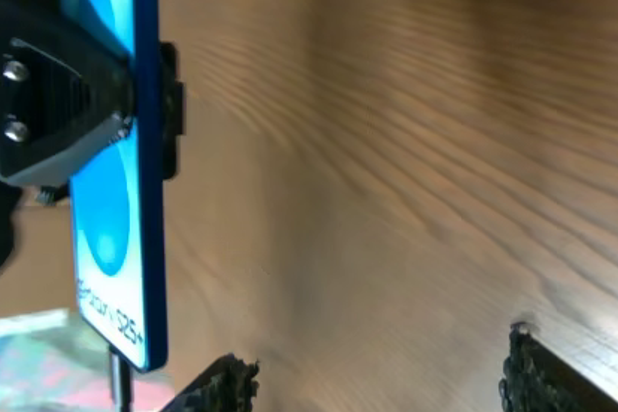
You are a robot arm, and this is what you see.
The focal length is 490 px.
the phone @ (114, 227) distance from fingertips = 11.5 centimetres
